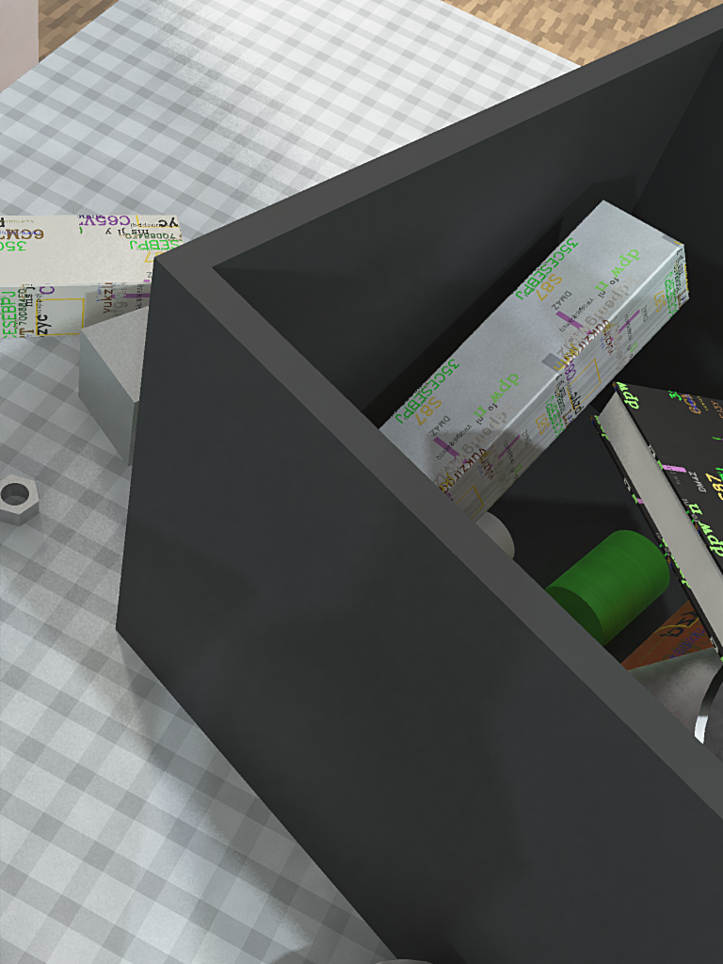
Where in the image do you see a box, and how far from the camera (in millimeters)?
(541,357), 448 millimeters

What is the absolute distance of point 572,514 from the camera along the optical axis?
586 millimetres

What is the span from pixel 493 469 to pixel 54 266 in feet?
0.82

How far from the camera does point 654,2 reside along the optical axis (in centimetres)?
216.7

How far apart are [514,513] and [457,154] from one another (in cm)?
23.6

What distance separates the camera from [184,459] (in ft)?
1.21

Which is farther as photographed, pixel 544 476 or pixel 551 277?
pixel 544 476

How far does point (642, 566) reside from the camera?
0.53 m

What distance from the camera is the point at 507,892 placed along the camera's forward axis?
35.0cm

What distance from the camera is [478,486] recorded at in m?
0.45

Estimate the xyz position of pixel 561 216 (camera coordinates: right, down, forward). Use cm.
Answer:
(8.6, -11.4, 49.2)

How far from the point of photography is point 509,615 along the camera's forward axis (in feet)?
0.92

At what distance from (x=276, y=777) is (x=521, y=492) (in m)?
0.21

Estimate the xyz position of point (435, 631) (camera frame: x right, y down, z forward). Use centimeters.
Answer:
(2.0, 4.0, 30.9)

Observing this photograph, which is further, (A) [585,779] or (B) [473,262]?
(B) [473,262]

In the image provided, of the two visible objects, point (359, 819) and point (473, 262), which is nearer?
point (359, 819)

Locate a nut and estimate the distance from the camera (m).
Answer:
[22, 490], 0.520 m

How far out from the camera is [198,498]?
375 mm

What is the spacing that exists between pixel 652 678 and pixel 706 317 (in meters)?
0.24
